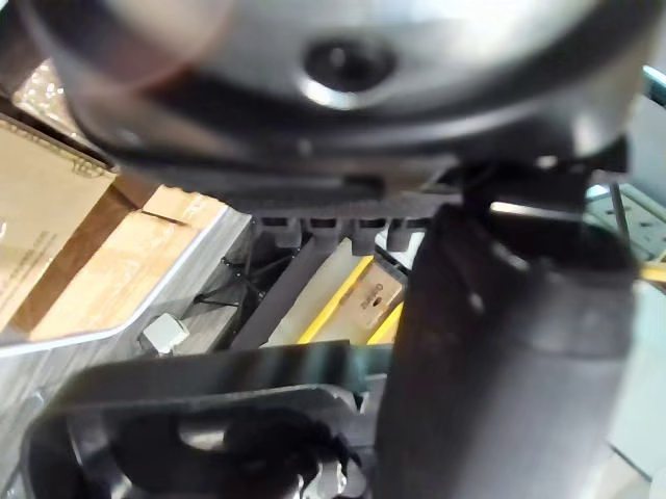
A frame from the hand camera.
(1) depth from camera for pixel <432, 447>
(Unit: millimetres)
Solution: 57 mm
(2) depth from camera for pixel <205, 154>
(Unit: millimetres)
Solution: 51 mm
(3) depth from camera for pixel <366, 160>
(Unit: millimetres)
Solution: 50 mm
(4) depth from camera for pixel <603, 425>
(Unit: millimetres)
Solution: 47 mm
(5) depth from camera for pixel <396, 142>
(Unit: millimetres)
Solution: 47 mm
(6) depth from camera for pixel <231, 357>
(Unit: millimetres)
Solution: 149 mm
